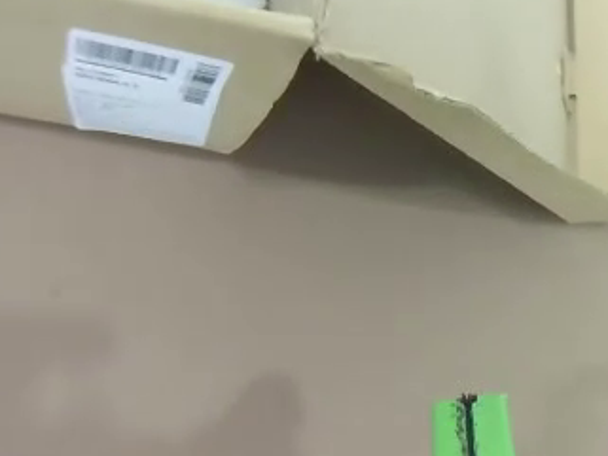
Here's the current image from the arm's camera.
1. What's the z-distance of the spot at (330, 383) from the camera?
~11.3 in
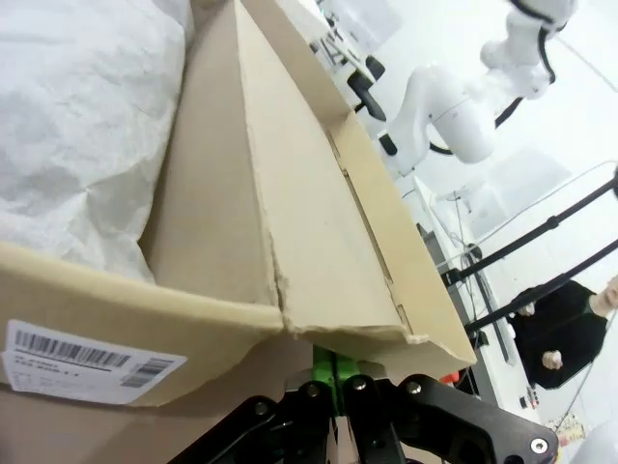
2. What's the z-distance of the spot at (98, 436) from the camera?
~5.1 in
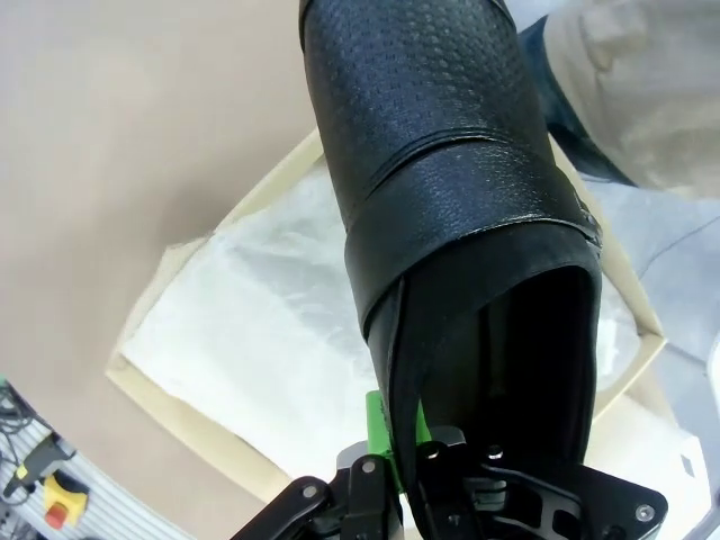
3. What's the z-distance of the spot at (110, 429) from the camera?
~15.7 in
